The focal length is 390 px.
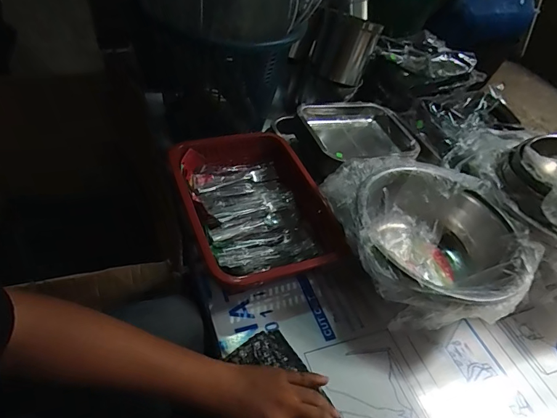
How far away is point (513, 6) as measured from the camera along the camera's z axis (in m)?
1.82

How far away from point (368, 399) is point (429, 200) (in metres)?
0.37

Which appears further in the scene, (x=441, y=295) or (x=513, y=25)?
(x=513, y=25)

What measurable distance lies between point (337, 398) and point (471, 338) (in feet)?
0.89

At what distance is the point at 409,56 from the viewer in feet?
3.52

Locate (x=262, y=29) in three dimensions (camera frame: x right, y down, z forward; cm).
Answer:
(-3.2, -33.9, 74.2)

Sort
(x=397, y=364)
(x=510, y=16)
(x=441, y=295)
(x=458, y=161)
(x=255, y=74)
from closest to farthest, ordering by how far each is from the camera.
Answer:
(x=441, y=295) < (x=397, y=364) < (x=255, y=74) < (x=458, y=161) < (x=510, y=16)

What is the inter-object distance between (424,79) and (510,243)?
484 millimetres

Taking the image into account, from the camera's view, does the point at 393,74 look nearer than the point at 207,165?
No

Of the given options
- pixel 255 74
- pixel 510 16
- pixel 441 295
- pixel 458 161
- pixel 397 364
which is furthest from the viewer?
pixel 510 16

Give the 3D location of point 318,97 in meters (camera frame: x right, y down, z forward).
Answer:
(0.108, -0.310, 1.097)

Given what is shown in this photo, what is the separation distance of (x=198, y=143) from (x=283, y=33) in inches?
10.23

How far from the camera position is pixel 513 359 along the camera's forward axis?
2.244 feet

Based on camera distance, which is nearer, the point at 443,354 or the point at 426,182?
the point at 443,354

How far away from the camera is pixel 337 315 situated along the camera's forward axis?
673mm

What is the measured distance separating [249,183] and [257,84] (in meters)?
0.20

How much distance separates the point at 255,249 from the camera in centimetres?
70.0

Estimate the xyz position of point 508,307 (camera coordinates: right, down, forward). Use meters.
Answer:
(0.330, 0.141, 0.586)

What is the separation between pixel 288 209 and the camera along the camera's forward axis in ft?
2.52

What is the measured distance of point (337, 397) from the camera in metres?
0.58

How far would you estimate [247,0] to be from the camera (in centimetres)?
69.3

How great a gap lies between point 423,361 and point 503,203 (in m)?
0.31

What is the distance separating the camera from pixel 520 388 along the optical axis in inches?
25.61
